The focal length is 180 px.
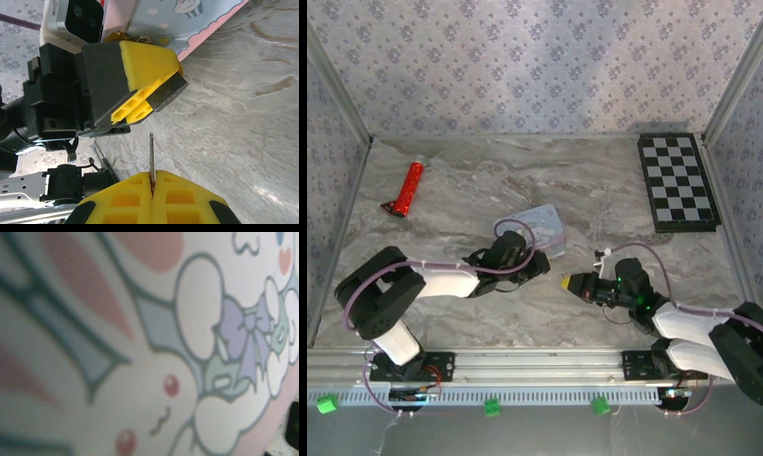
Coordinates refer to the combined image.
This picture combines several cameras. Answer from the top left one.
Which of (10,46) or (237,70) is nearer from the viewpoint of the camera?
(237,70)

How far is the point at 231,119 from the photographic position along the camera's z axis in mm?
138

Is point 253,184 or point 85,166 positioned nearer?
point 253,184

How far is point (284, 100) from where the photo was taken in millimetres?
105

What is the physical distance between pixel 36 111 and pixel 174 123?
0.457 ft

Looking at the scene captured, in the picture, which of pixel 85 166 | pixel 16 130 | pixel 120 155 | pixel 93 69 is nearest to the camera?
pixel 93 69

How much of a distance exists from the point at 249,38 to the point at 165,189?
118 mm

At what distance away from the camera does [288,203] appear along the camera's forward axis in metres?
0.10

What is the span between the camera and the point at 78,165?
28.80 inches

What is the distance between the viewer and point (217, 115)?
0.495ft

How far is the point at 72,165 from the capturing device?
0.43 m

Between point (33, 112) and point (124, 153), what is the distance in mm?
278

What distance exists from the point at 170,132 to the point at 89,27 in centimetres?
13.8

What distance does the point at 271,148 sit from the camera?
0.11 m

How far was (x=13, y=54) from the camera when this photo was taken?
60.5 centimetres

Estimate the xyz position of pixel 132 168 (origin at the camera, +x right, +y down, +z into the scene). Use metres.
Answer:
(-0.033, 0.103, 0.332)

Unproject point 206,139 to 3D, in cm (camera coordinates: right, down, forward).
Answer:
(5.0, 2.4, 16.2)
